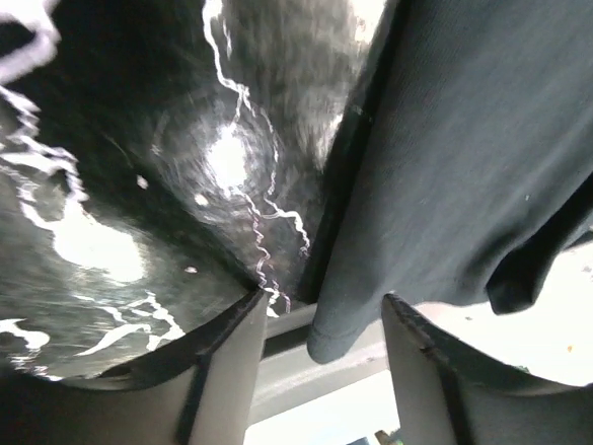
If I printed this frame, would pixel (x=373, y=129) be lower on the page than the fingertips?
No.
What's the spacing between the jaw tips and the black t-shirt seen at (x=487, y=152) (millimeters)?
About 77 millimeters.
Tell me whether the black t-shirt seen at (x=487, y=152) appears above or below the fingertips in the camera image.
Above.
